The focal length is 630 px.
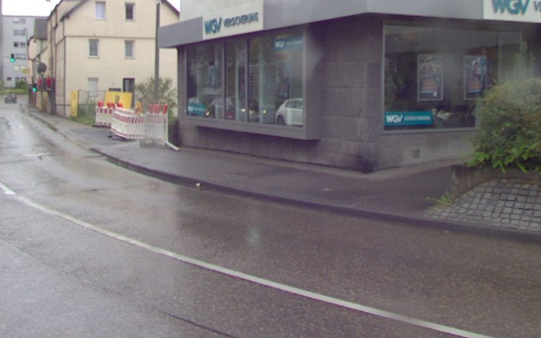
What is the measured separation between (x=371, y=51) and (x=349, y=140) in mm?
1745

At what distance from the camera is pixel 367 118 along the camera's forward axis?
39.9 feet

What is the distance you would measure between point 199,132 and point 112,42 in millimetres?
31275

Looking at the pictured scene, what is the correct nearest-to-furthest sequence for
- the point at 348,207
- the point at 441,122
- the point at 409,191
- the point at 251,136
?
the point at 348,207 < the point at 409,191 < the point at 441,122 < the point at 251,136

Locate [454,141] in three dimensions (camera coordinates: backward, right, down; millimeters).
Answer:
(-13311, 3704, -573)

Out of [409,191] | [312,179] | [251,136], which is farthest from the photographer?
[251,136]

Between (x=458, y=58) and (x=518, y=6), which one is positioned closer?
(x=518, y=6)

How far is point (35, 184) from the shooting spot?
1212cm

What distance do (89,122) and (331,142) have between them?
27291 mm

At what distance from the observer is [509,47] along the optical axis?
52.5 ft

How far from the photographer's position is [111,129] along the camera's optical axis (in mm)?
32880

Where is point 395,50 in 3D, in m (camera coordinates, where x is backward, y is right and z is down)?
(-12.85, 2.50, -2.33)

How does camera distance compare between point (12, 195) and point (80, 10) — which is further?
point (80, 10)

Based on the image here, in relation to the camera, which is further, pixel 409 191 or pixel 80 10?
pixel 80 10

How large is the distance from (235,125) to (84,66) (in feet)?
112

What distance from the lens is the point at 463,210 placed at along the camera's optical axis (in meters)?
8.81

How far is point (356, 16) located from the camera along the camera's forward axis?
11.5m

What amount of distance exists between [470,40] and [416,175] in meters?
6.99

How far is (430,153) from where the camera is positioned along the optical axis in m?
13.0

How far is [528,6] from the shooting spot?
12.7 meters

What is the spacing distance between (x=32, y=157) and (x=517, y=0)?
13.4 meters

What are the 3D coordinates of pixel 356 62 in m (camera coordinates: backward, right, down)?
(-12.27, 1.64, -2.00)

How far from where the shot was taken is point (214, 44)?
16.8 m
